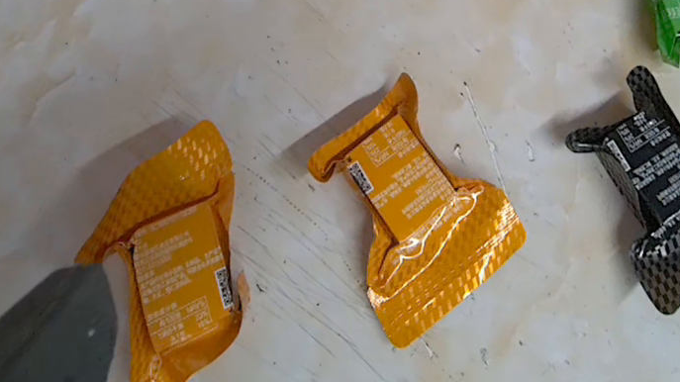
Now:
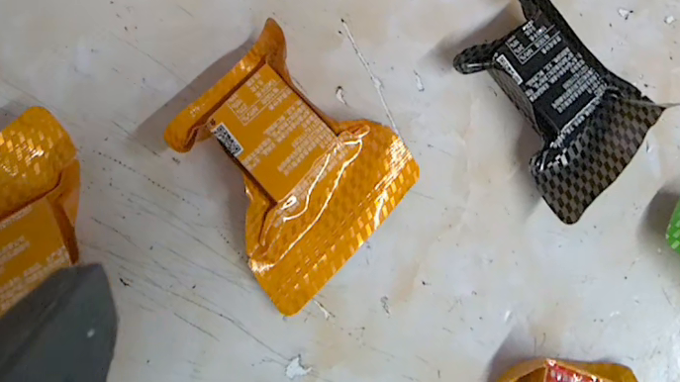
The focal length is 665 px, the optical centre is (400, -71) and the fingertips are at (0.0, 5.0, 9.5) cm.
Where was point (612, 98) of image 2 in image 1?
out of view
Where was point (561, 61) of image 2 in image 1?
[669, 156]
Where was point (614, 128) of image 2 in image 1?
out of view
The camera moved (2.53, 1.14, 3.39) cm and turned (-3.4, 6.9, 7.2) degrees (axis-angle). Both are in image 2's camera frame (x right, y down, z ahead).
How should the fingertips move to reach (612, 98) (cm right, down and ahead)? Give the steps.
Same point in image 1: out of view, so can't triangulate
Estimated depth ~ 28.2 cm
Right of the camera ~ 9.0 cm
Down from the camera ~ 6.7 cm
Offset = (right, down, depth) - fingertips = (9.0, 6.7, 28.2) - (0.0, 5.0, 9.5) = (9.0, 1.7, 18.7) cm
Between the fingers? no
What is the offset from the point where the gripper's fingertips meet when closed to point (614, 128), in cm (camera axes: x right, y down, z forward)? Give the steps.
Same point in image 1: out of view, so can't triangulate
Estimated depth ~ 27.3 cm
Right of the camera ~ 8.8 cm
Down from the camera ~ 7.6 cm
Offset = (right, down, depth) - fingertips = (8.8, 7.6, 27.3) - (0.0, 5.0, 9.5) = (8.8, 2.6, 17.8) cm
Between the fingers? no
